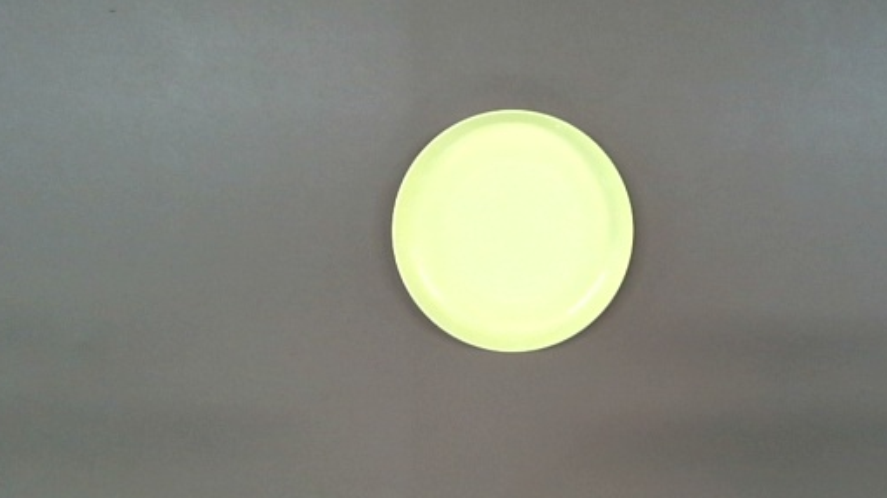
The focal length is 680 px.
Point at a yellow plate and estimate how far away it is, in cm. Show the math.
Position in the image: (513, 230)
Edge pixels: (512, 110), (512, 350)
Span in pixels = 350 - 110 = 240 px
True span ≈ 18.6 cm
Depth = focal length * true span / span in pixels = 680 * 18.6 / 240 = 52.7 cm
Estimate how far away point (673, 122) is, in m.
0.517
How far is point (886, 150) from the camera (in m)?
0.519
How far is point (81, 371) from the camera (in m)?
0.564
